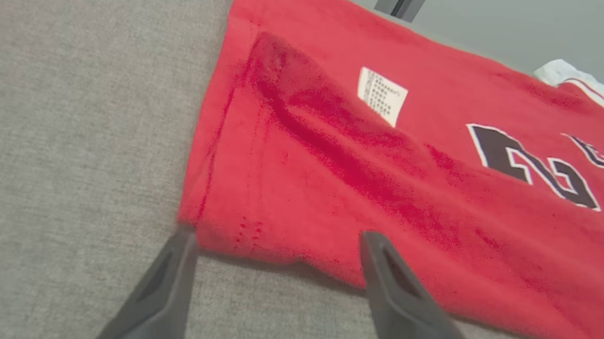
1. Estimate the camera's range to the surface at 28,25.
About 16.6 centimetres
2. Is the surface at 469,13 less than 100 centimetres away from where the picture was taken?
Yes
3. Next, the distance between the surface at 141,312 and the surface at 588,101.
About 35.5 centimetres
